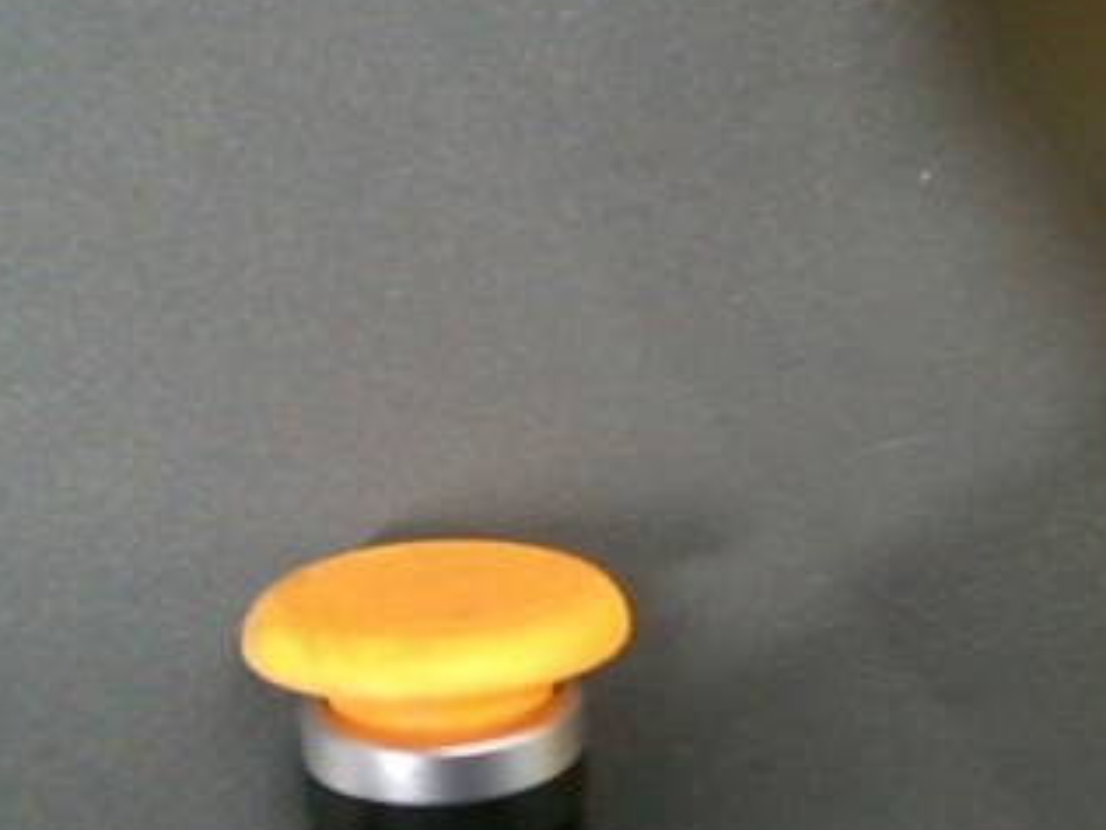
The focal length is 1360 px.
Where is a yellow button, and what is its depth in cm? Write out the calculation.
Pixel: (435, 642)
Edges: (243, 644), (624, 644)
Size in pixels = 624 - 243 = 381 px
Physical size ≈ 3.8 cm
Distance from the camera = focal length · physical size / size in pixels = 1360 · 3.8 / 381 = 13.6 cm
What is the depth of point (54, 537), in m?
0.154
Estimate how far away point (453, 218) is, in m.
0.149
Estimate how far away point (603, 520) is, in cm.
15.6
